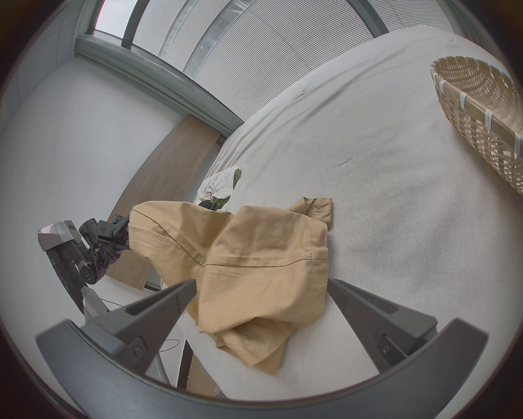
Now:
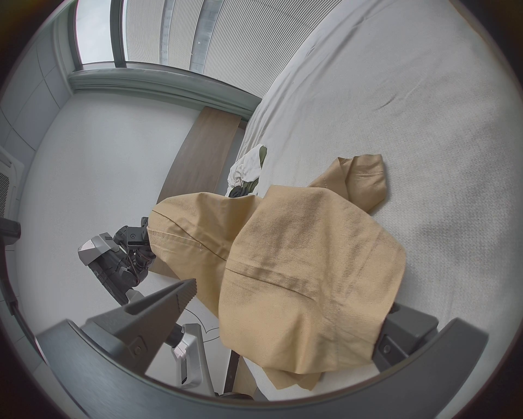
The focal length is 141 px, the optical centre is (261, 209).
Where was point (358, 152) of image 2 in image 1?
[315, 194]
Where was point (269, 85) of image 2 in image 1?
[253, 112]
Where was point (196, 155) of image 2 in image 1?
[169, 160]
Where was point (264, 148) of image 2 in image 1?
[239, 171]
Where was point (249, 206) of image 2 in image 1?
[225, 220]
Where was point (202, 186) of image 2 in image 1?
[168, 192]
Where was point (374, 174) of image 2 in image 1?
[324, 210]
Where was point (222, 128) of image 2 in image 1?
[200, 140]
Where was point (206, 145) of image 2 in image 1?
[181, 153]
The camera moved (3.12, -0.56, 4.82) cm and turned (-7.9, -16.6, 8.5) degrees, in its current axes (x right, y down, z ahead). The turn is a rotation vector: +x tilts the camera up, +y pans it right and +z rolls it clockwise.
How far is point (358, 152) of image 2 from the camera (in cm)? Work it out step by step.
In image 1: (315, 194)
Lens distortion: too large to triangulate
Depth ≈ 14.0 cm
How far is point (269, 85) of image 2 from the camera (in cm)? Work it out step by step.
In image 1: (253, 112)
Lens distortion: too large to triangulate
Depth ≈ 95.9 cm
